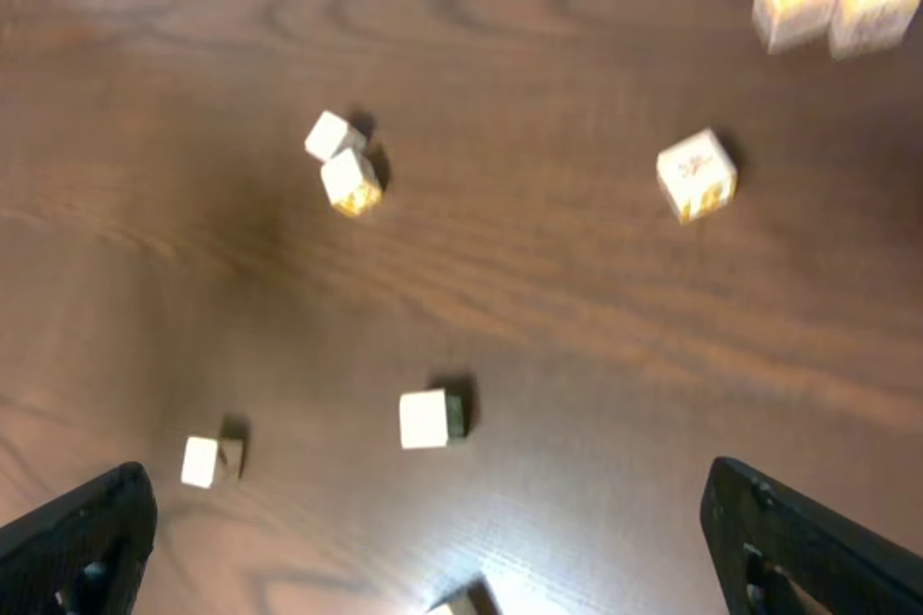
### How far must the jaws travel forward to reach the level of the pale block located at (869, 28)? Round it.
Close to 24 cm.

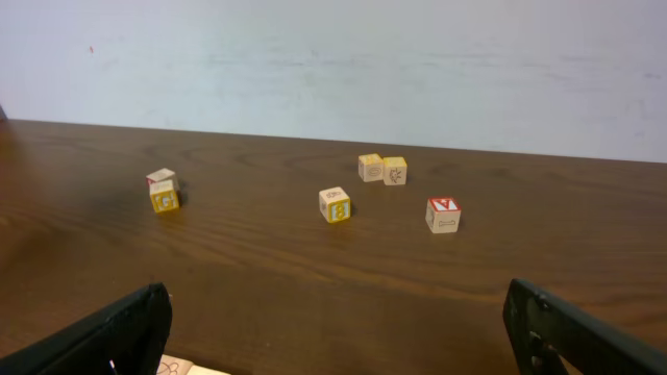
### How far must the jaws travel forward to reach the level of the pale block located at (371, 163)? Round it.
Close to 38 cm.

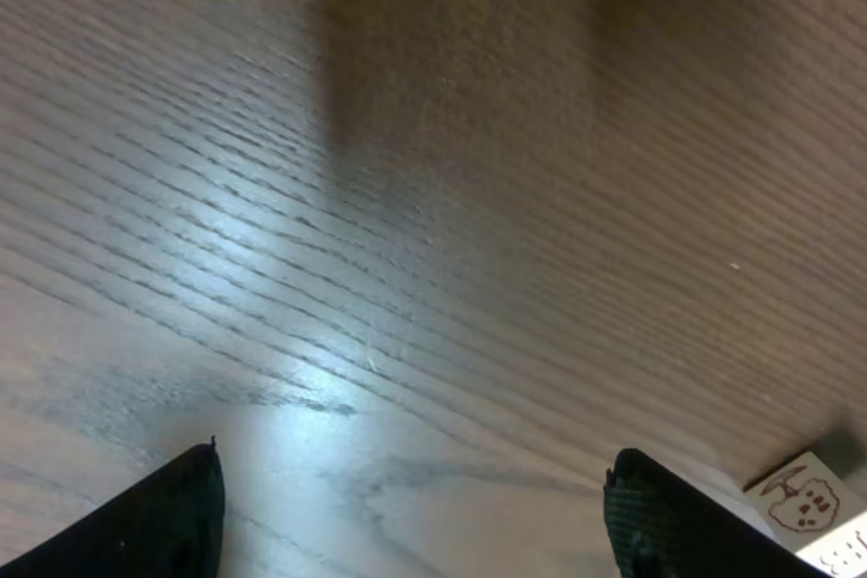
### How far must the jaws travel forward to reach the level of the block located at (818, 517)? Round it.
Close to 7 cm.

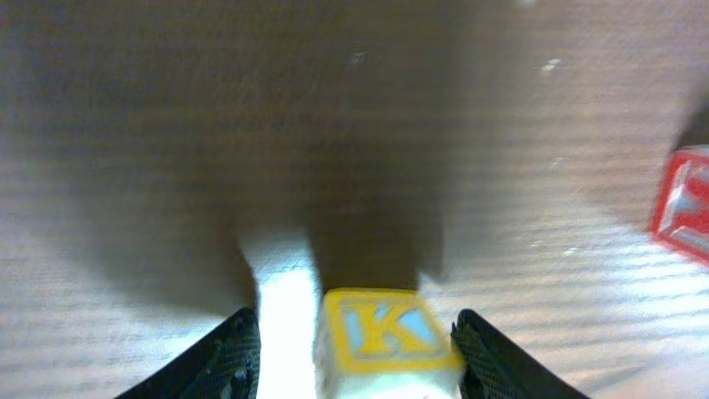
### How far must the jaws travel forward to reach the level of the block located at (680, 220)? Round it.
Close to 2 cm.

